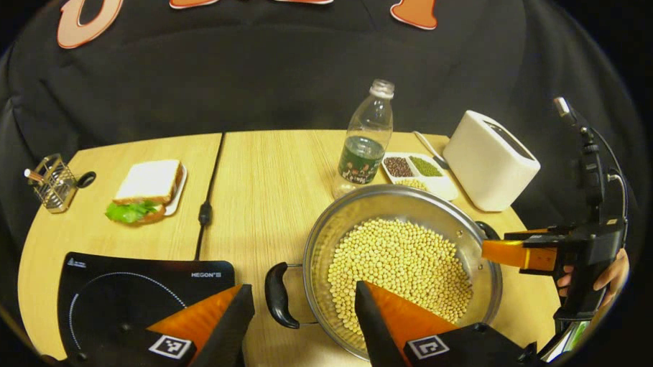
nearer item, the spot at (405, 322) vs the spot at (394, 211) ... spot at (405, 322)
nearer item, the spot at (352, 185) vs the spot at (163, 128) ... spot at (352, 185)
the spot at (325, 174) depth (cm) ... 42.9
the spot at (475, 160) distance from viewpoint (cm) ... 38.8
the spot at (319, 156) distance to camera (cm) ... 47.2
